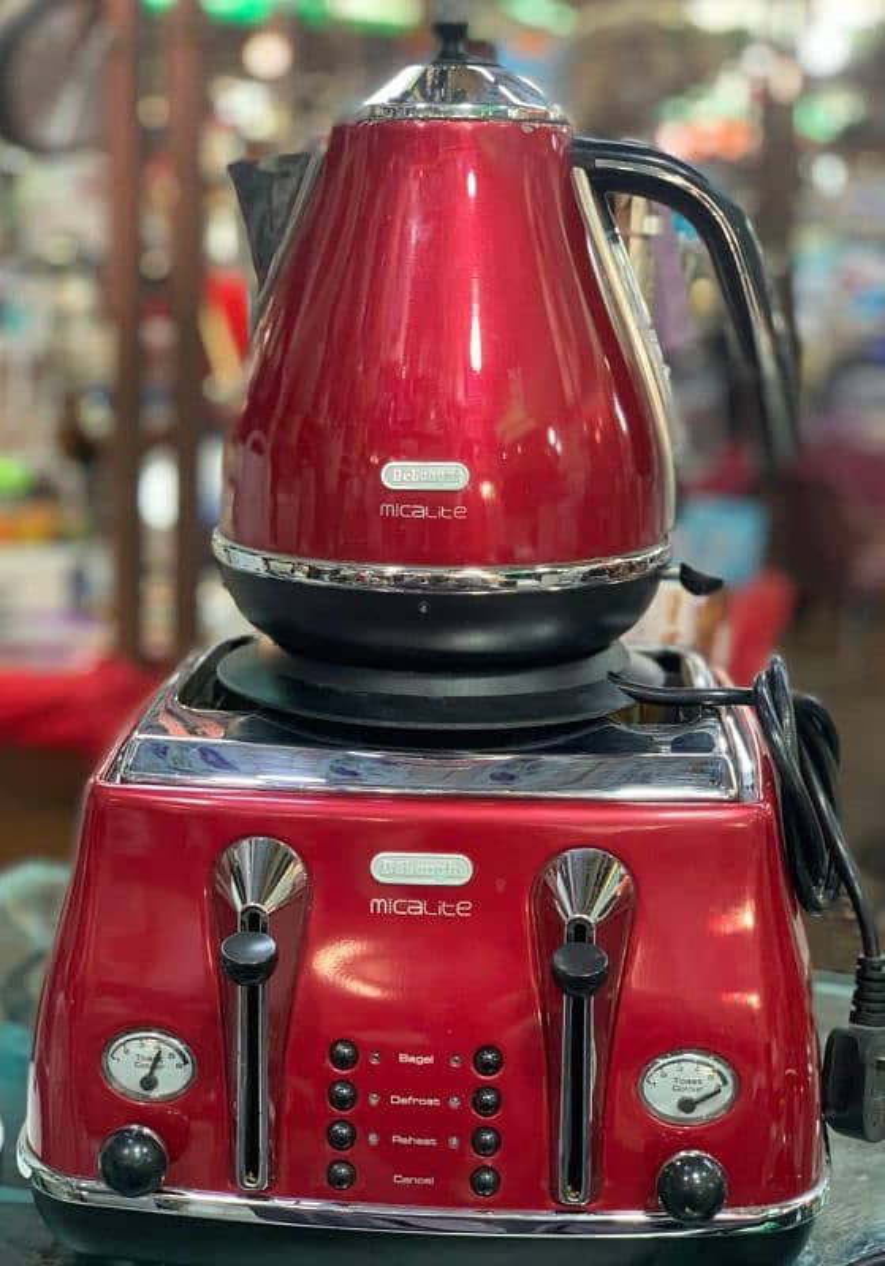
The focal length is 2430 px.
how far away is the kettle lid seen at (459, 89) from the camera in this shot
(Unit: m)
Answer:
~0.868 meters.
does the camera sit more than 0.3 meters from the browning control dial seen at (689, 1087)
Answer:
Yes.
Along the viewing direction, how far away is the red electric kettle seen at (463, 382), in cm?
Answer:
~84.6 centimeters.
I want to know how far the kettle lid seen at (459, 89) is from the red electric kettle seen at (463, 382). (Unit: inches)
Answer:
~4.3 inches.
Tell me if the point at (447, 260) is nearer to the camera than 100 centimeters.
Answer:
Yes.
